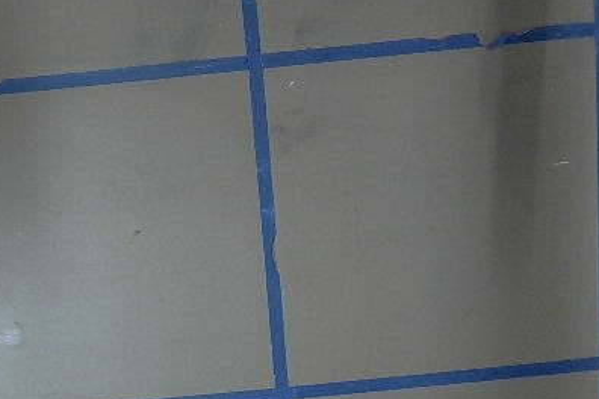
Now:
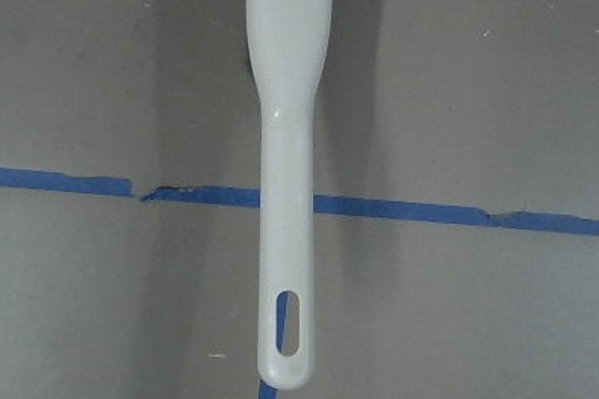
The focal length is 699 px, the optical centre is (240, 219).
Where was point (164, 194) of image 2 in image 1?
[505, 40]
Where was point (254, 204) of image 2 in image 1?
[577, 34]
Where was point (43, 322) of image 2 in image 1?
[422, 160]
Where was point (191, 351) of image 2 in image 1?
[540, 162]
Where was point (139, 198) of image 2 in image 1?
[486, 47]
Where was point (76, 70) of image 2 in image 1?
out of view
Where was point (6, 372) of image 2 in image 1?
[398, 206]
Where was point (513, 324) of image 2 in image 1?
out of view
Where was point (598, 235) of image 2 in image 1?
out of view
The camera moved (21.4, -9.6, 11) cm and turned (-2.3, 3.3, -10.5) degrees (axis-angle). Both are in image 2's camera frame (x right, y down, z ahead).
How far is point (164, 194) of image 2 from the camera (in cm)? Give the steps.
In image 1: (505, 40)
Lens distortion: small
With the camera's turn undone = (505, 40) rotated by (2.3, -3.3, 10.5) degrees = (493, 61)
Disparity in x = 493 - 164 = 329 px
Pixels from centre = 493 - 240 = 253 px
Depth = (focal length · move right - pixels from centre · move ahead) / disparity = (699 · 21.4 - 253 · 11) / 329 = (14958.6 - 2783) / 329 = 12175.6 / 329 = 37.0 cm
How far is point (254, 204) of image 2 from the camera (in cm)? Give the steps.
In image 1: (577, 34)
Lens distortion: small
With the camera's turn undone = (577, 34) rotated by (2.3, -3.3, 10.5) degrees = (562, 69)
Disparity in x = 562 - 254 = 308 px
Pixels from centre = 562 - 240 = 322 px
Depth = (focal length · move right - pixels from centre · move ahead) / disparity = (699 · 21.4 - 322 · 11) / 308 = (14958.6 - 3542) / 308 = 11416.6 / 308 = 37.1 cm
